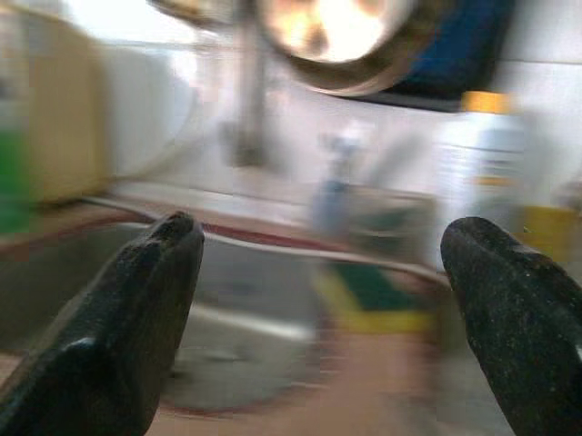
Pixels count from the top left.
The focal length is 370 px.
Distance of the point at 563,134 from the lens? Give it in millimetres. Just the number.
456
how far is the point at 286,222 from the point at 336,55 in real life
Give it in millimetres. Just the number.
243
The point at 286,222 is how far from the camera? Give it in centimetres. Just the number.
55.6
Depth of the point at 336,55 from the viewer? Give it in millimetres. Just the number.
445
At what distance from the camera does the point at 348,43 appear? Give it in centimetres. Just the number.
43.4
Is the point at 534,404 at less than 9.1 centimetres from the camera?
yes
